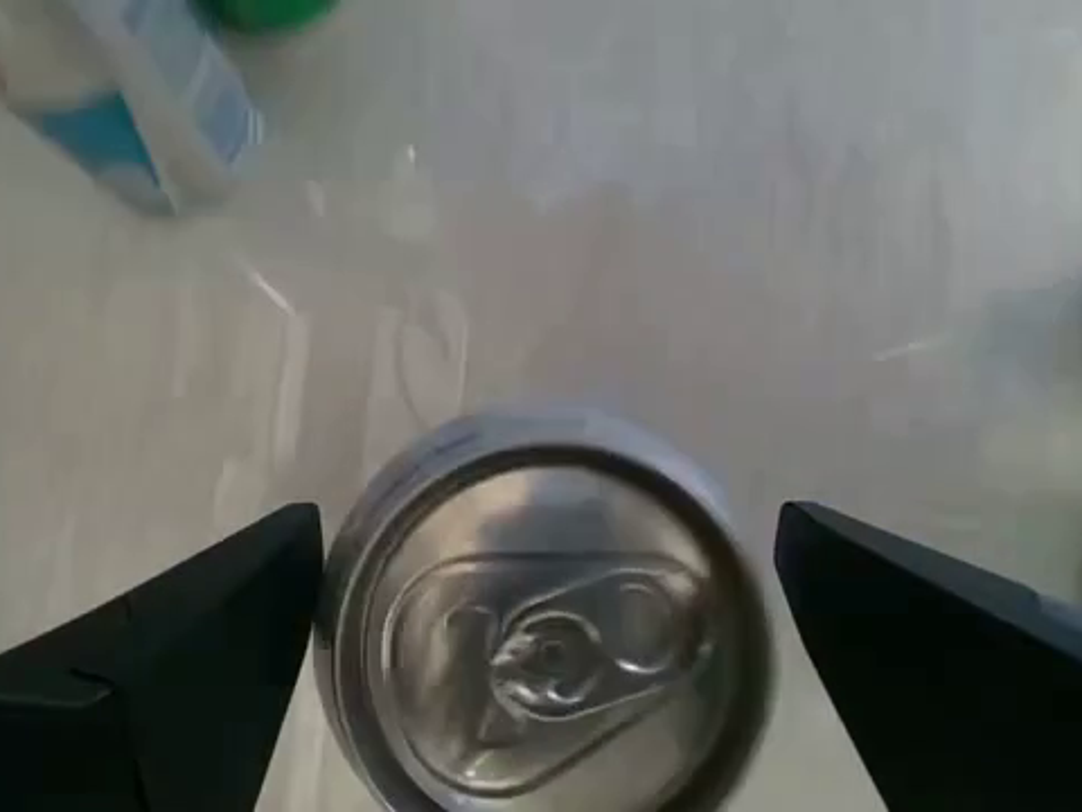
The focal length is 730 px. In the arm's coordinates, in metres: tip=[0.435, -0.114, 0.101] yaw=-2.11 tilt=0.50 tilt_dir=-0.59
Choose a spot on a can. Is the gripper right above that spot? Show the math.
Can: at (544, 639)
Going straight down, the gripper lands at: (557, 532)
Error right in the image ≈ -0.004 m
Error up in the image ≈ -0.012 m
Image right, in the arm's axes = (cos(yaw), sin(yaw)) = (cos(-2.11), sin(-2.11)) = (-0.513, -0.858)
Image up, in the arm's axes = (-sin(yaw), cos(yaw)) = (0.858, -0.513)
Move = error right × image right + error up × image up = -0.004 × (-0.513, -0.858) + (-0.012) × (0.858, -0.513) = (-0.008, 0.010) m
Goal = tip + move = (0.435, -0.114) + (-0.008, 0.010) = (0.427, -0.104) m
Length of the move = √((-0.008)² + 0.010²) = 0.013 m
Lined up (within 0.02 m)? 0.013 < 0.02, so yes
